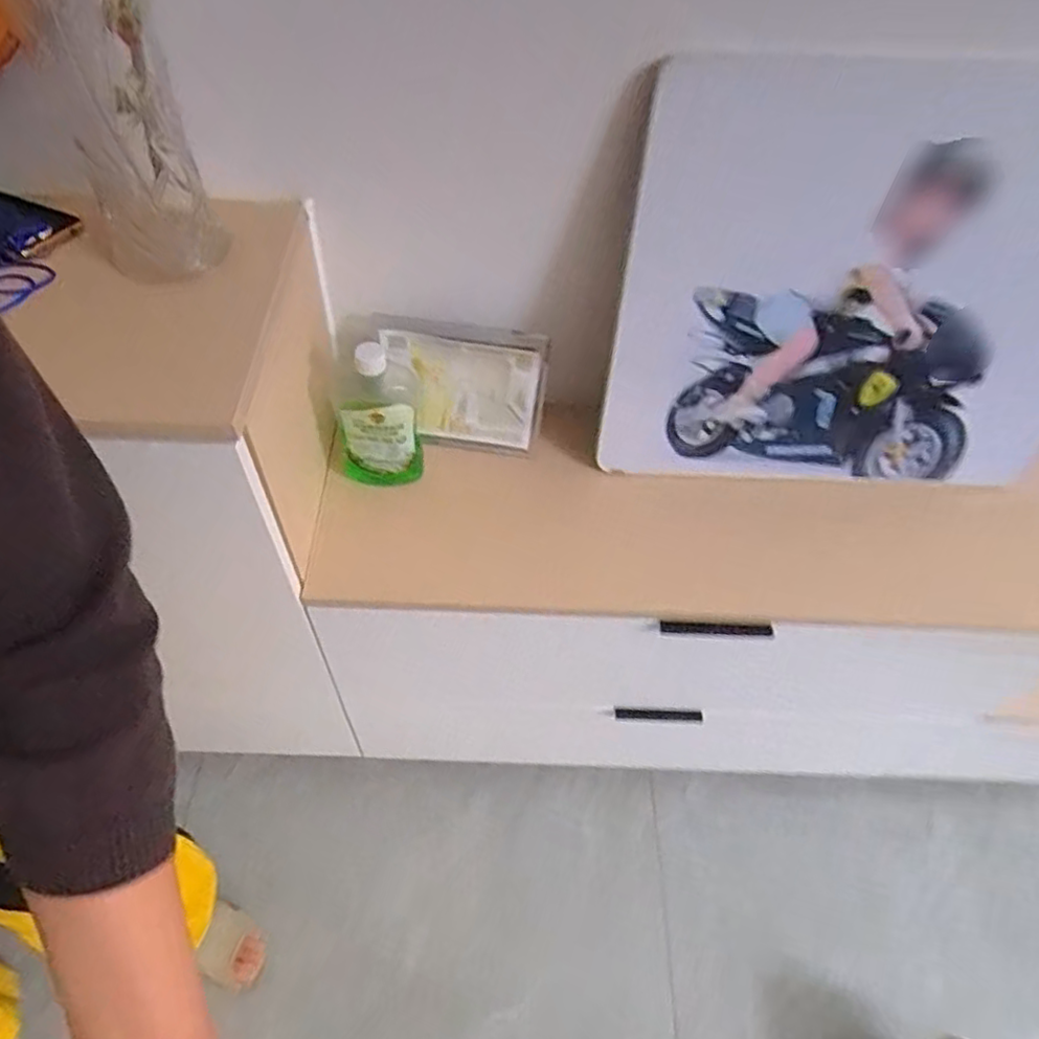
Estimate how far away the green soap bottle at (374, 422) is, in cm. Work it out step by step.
Endpoints: (368, 340), (385, 486)
Real size ≈ 15.5 cm
Size in pixels = √((385 − 368)² + (486 − 340)²) = 147 px
Focal length ≈ 680 px
Depth = focal length × real size ÷ size in pixels = 680 × 15.5 ÷ 147 = 71.7 cm
